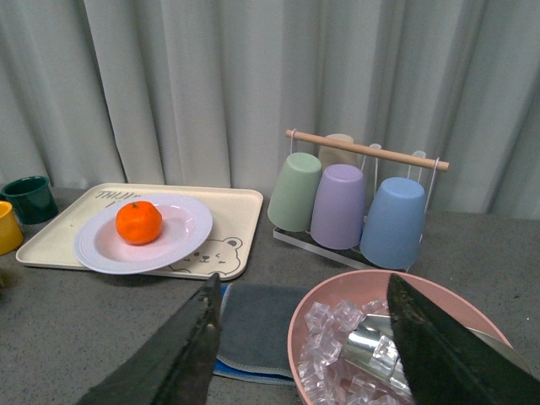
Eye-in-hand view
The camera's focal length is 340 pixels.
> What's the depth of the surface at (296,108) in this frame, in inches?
24 in.
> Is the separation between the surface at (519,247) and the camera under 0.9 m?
yep
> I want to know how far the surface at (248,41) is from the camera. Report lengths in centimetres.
The camera is 56 cm from the surface at (248,41).
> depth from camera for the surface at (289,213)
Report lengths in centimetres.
Approximately 51 cm.
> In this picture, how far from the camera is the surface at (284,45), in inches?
21 in, roughly.
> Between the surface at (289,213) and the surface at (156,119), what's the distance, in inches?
Best guess: 14 in.
